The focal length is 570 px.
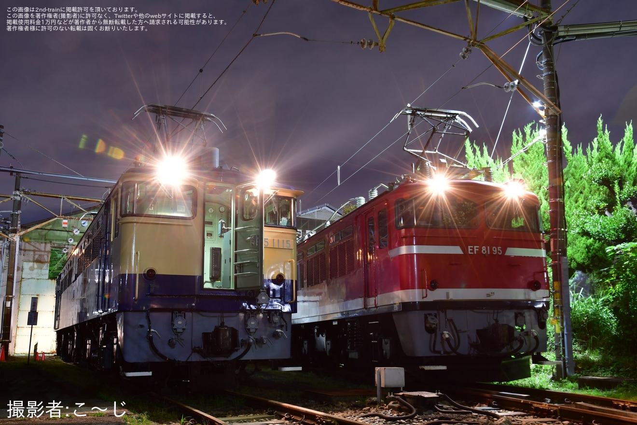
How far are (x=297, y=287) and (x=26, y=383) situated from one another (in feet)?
22.5

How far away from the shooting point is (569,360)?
10273mm

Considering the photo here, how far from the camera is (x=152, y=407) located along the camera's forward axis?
823 cm

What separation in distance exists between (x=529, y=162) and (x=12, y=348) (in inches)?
960

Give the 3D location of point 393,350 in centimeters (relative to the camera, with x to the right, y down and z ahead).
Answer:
(132, 243, 997)

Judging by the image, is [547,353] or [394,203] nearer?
[394,203]

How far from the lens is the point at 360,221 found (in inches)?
444

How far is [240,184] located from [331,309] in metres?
4.19

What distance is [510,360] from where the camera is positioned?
9961 mm

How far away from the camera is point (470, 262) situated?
9.72 m

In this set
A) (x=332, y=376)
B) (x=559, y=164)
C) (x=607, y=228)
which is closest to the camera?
(x=559, y=164)

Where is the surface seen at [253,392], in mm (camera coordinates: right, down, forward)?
(-1145, 3148, 9898)

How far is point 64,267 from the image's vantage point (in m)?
20.1

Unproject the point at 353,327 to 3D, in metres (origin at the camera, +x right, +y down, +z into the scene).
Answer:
(0.74, 2.40, 11.81)

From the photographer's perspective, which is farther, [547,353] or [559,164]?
[547,353]

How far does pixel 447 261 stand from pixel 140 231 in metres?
5.05

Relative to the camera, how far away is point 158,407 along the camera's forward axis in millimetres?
8164

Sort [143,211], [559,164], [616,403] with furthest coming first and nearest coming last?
[559,164], [143,211], [616,403]

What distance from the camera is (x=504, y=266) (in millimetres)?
9914

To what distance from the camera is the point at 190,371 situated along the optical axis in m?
8.86

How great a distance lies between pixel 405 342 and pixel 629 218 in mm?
10126

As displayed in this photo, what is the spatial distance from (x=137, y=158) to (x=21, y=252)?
23.0 meters

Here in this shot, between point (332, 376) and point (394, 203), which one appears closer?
point (394, 203)
